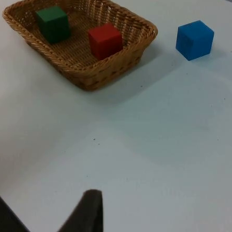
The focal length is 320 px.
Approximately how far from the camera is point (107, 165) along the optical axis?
46.8 centimetres

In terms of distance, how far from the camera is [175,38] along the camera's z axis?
67.9cm

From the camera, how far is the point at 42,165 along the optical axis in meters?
0.474

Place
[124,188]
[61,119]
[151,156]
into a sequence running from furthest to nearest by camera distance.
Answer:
[61,119]
[151,156]
[124,188]

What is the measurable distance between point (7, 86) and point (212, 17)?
0.469 metres

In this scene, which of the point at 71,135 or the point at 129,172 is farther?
the point at 71,135

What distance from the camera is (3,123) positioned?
53.4cm

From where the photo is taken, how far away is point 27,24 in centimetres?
69.9

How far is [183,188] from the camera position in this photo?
437 millimetres

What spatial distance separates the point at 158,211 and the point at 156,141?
11.8 cm

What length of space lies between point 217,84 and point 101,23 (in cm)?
28.2

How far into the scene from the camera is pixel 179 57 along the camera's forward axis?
63.4 centimetres

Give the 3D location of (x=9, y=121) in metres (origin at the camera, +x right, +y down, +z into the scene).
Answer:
(-0.179, 0.009, 0.538)

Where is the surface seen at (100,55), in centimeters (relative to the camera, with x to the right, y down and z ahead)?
(-2.9, -11.2, 59.5)

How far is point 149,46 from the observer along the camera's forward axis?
26.20 inches

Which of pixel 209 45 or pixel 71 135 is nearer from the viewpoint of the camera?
pixel 71 135

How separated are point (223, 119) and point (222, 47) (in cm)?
19.5
